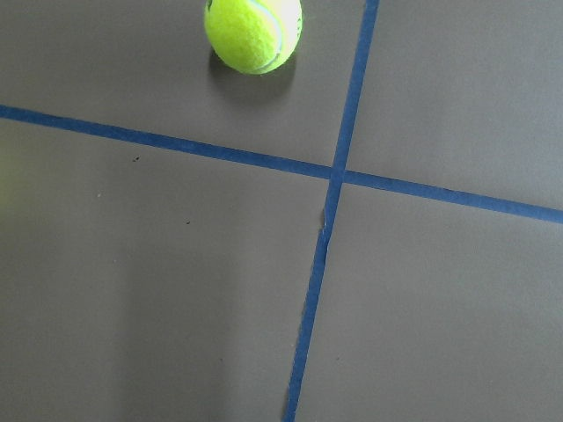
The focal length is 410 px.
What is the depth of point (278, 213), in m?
0.328
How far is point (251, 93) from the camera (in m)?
0.321
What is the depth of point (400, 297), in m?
0.331
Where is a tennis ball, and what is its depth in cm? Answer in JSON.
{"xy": [252, 34], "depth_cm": 25.9}
